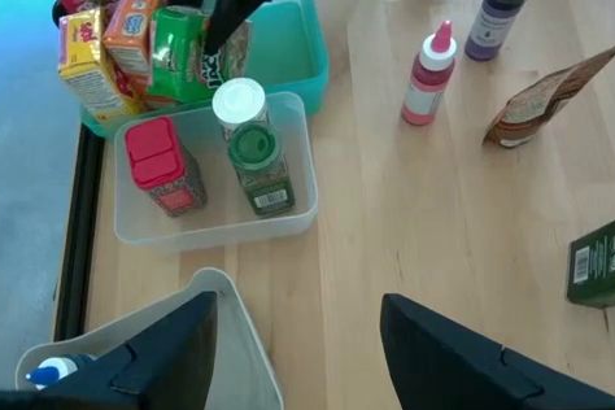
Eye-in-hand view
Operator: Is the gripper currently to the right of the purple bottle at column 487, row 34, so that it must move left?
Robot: nope
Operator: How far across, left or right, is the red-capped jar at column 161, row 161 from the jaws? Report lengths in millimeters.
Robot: 98 millimeters left
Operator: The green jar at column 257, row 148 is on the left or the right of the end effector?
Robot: left
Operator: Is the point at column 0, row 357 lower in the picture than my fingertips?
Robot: yep
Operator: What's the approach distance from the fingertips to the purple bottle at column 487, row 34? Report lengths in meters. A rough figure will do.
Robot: roughly 0.36 meters
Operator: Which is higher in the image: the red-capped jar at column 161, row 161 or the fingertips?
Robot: the red-capped jar at column 161, row 161
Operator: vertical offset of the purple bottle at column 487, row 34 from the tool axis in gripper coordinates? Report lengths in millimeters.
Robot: 104 millimeters up
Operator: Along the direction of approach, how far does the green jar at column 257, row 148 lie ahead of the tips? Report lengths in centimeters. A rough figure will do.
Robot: roughly 24 centimeters
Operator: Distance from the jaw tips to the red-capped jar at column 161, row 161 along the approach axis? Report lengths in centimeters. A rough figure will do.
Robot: roughly 28 centimeters
